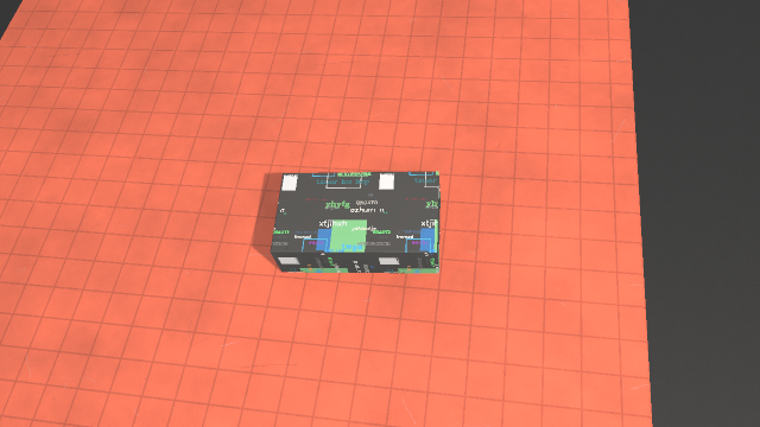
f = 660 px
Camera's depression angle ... 59°
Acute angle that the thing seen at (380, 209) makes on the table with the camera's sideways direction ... 4°
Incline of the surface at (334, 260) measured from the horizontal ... 90°
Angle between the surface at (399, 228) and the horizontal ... 0°
